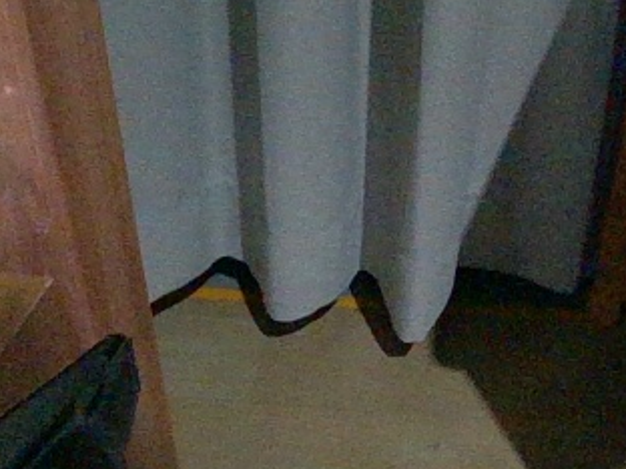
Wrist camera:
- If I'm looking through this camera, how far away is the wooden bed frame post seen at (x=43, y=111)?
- 30.2 cm.
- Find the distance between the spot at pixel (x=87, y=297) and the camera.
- 35.7 cm.
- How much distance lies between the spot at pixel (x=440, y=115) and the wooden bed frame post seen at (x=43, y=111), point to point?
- 45.0 cm.
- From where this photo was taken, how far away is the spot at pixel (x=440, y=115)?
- 69.5 cm.
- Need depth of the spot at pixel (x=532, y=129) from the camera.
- 77.1 cm.
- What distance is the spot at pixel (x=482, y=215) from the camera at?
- 84.6 cm.
